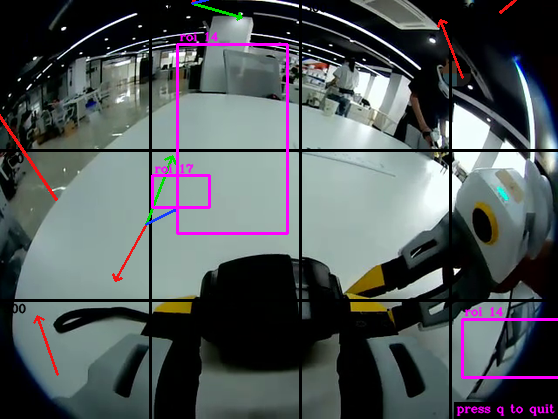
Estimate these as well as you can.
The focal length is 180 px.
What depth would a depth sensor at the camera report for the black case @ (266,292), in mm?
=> 74 mm.
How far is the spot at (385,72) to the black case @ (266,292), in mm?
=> 7165 mm.
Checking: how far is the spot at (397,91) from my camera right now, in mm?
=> 3814 mm.
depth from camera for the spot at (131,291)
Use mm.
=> 129 mm.
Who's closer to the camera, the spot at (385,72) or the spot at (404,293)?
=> The spot at (404,293).
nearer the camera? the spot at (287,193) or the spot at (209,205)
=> The spot at (209,205).
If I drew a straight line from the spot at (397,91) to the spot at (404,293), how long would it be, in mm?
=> 6408 mm.
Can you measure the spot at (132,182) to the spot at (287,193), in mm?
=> 263 mm.
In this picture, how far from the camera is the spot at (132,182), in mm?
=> 237 mm.
